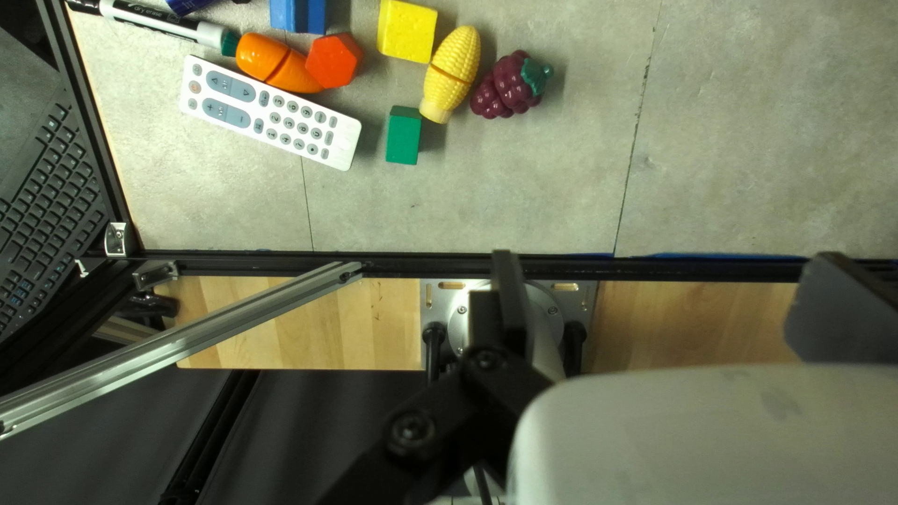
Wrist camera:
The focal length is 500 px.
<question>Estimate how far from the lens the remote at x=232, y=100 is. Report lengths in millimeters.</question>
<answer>417 millimeters</answer>
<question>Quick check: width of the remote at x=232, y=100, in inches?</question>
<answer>1.8 inches</answer>
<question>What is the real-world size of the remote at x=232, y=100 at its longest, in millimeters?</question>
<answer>149 millimeters</answer>
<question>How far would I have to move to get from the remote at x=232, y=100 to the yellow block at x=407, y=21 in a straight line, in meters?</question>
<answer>0.161 meters</answer>
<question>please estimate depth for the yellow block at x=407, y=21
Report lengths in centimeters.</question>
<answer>38.2 centimeters</answer>
